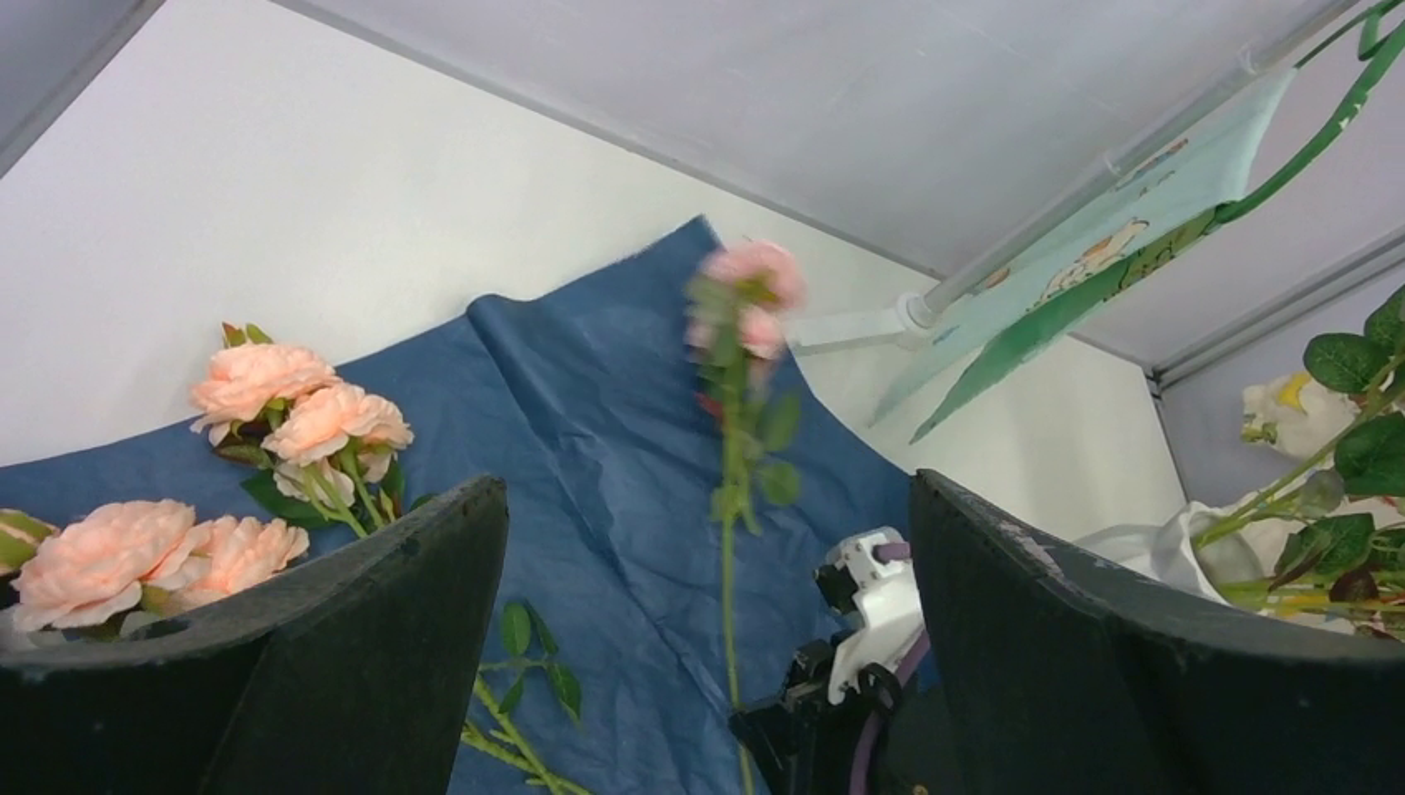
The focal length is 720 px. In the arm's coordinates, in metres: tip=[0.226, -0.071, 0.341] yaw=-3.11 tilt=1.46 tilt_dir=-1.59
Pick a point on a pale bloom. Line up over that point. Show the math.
Pale bloom: at (120, 550)
Spot straight below the gripper: (458, 722)
Gap right in the picture ~ -0.163 m
Gap up in the picture ~ 0.047 m
Picture right, in the arm's axes = (cos(yaw), sin(yaw)) = (cos(-3.11), sin(-3.11)) = (-1.000, -0.032)
Picture up, in the arm's axes = (-sin(yaw), cos(yaw)) = (0.032, -1.000)
Move = gap right * picture right + gap up * picture up = -0.163 * (-1.000, -0.032) + 0.047 * (0.032, -1.000) = (0.165, -0.042) m
New position = tip + move = (0.226, -0.071) + (0.165, -0.042) = (0.391, -0.113) m
Distance to move = sqrt(0.165**2 + (-0.042)**2) = 0.170 m
Already lined up (within 0.02 m)? 0.170 >= 0.02, so no
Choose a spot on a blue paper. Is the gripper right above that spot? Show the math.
Blue paper: at (539, 388)
Spot straight below the gripper: (458, 722)
Gap right in the picture ~ 0.017 m
Gap up in the picture ~ 0.230 m
Picture right, in the arm's axes = (cos(yaw), sin(yaw)) = (cos(-3.11), sin(-3.11)) = (-1.000, -0.032)
Picture up, in the arm's axes = (-sin(yaw), cos(yaw)) = (0.032, -1.000)
Move = gap right * picture right + gap up * picture up = 0.017 * (-1.000, -0.032) + 0.230 * (0.032, -1.000) = (-0.010, -0.231) m
New position = tip + move = (0.226, -0.071) + (-0.010, -0.231) = (0.216, -0.302) m
Distance to move = sqrt((-0.010)**2 + (-0.231)**2) = 0.231 m
Lined up (within 0.02 m)? 0.231 >= 0.02, so no
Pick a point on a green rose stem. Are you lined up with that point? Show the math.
Green rose stem: at (1241, 522)
Spot straight below the gripper: (458, 722)
Gap right in the picture ~ 0.375 m
Gap up in the picture ~ 0.090 m
Picture right, in the arm's axes = (cos(yaw), sin(yaw)) = (cos(-3.11), sin(-3.11)) = (-1.000, -0.032)
Picture up, in the arm's axes = (-sin(yaw), cos(yaw)) = (0.032, -1.000)
Move = gap right * picture right + gap up * picture up = 0.375 * (-1.000, -0.032) + 0.090 * (0.032, -1.000) = (-0.372, -0.102) m
New position = tip + move = (0.226, -0.071) + (-0.372, -0.102) = (-0.146, -0.173) m
Distance to move = sqrt((-0.372)**2 + (-0.102)**2) = 0.386 m
Lined up (within 0.02 m)? 0.386 >= 0.02, so no
